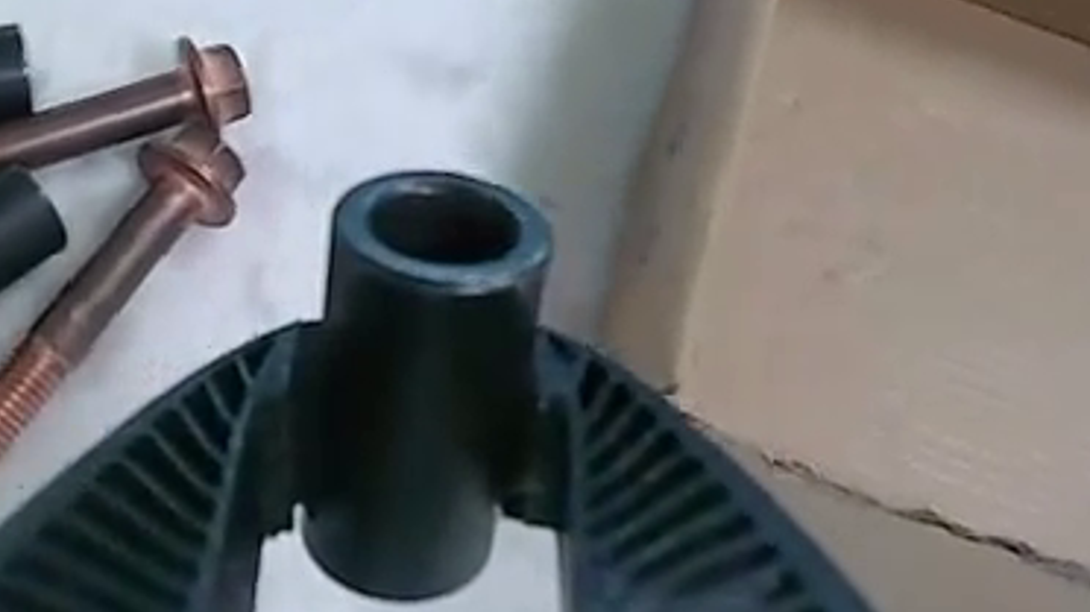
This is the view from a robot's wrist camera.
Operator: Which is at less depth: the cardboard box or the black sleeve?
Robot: Pretty sure it's the black sleeve.
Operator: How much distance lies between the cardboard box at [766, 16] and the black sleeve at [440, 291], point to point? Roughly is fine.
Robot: approx 5 in
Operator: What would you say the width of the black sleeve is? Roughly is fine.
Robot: That'd be about 1 in.
